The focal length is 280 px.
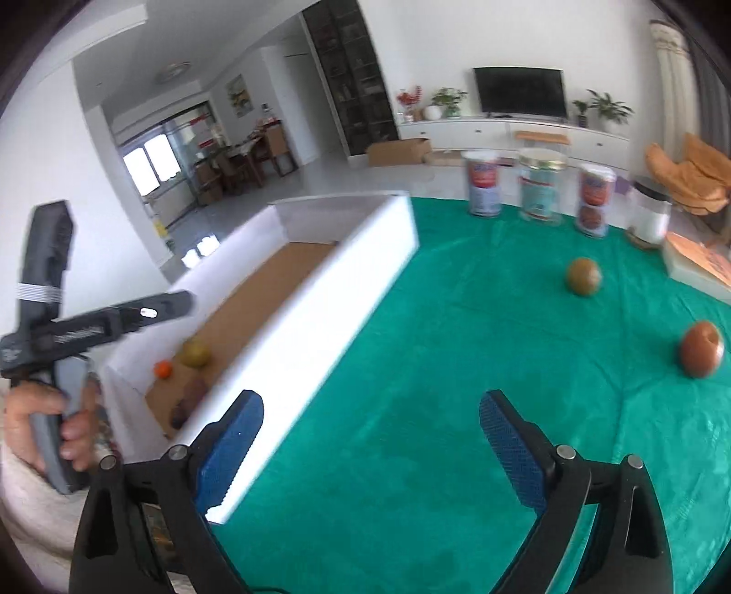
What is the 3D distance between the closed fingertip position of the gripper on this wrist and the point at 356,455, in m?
0.131

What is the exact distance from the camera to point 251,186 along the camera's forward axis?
153.85 inches

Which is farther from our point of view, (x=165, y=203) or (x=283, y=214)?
(x=165, y=203)

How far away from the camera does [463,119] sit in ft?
6.976

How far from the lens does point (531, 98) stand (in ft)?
5.458

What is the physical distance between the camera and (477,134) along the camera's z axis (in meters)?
2.153

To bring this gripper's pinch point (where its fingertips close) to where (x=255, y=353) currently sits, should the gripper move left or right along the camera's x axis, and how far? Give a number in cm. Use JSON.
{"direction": "left", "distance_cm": 9.9}

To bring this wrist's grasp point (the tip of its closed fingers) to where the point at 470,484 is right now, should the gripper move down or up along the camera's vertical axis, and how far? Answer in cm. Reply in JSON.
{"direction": "down", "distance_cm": 9.8}

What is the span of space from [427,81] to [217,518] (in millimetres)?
3289

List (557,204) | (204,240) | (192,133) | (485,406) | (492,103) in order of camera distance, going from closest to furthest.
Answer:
(485,406) → (557,204) → (492,103) → (204,240) → (192,133)

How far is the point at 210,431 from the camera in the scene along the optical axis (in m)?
0.074

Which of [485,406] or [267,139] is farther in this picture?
[267,139]

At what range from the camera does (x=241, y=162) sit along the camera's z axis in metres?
3.547

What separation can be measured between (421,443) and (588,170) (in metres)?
0.452

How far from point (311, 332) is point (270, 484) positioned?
16.0 centimetres

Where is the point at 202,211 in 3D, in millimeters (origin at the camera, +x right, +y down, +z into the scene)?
(-2850, -1752, 3941)

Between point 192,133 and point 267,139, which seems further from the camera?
point 192,133

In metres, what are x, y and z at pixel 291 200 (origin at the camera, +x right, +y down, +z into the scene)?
(-0.148, -0.214, 0.486)

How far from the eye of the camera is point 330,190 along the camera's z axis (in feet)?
8.317

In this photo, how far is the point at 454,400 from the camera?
0.242 meters

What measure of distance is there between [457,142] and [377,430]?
2896mm

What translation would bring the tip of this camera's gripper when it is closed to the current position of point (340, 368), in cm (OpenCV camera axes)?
(-3.4, 2.3, 17.3)

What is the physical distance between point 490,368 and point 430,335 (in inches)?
3.06

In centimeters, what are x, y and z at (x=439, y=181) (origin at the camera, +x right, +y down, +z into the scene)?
(56.6, -109.2, 207.7)

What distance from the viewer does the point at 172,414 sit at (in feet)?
0.972

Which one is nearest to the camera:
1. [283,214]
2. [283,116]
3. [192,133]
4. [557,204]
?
[557,204]

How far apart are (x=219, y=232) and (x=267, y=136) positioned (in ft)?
6.087
